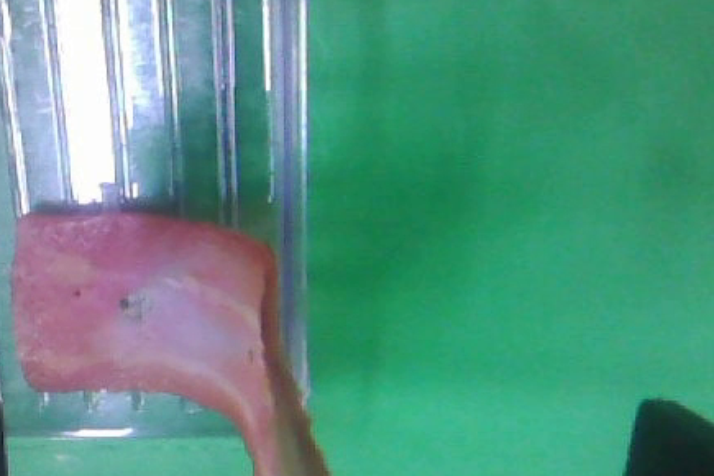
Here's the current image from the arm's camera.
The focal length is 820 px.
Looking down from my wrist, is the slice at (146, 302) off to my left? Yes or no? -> yes
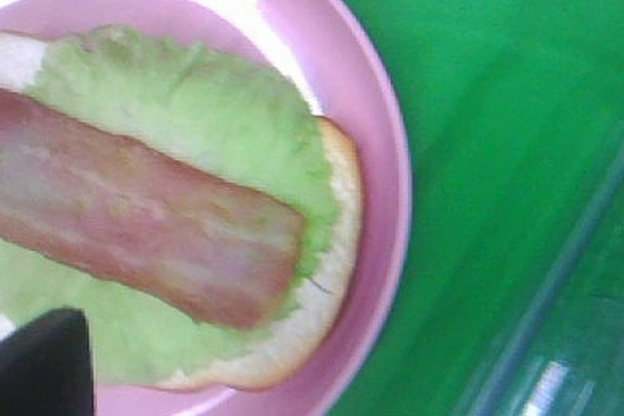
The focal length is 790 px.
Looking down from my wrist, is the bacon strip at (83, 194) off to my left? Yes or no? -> yes
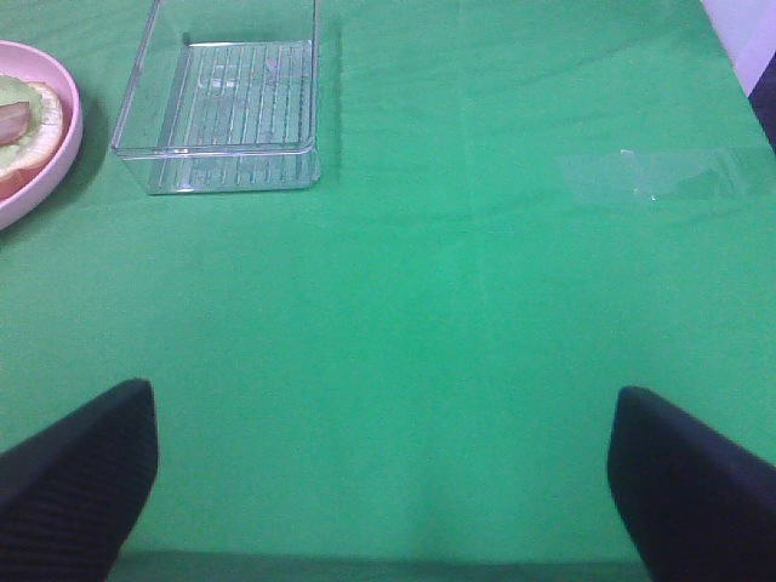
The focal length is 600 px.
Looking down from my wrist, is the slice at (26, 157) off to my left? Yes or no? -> yes
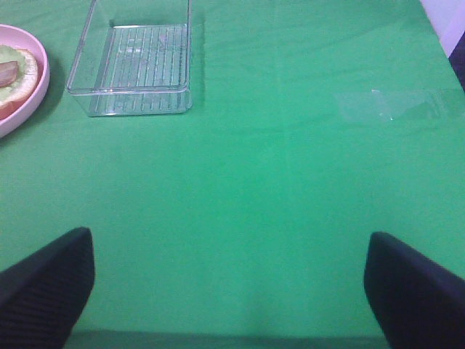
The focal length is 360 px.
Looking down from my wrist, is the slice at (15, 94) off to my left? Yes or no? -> yes
